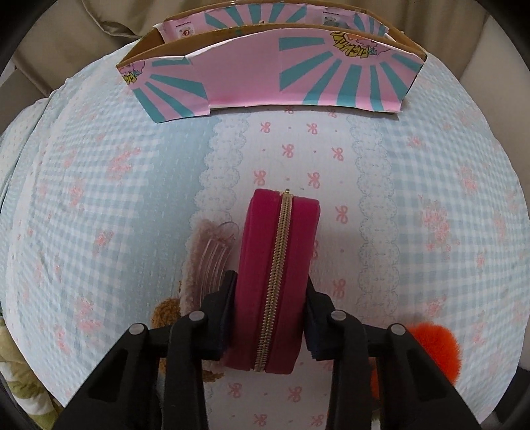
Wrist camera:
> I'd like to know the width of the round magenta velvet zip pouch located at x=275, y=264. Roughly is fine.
31 mm
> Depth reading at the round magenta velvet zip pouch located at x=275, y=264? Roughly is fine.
88 mm
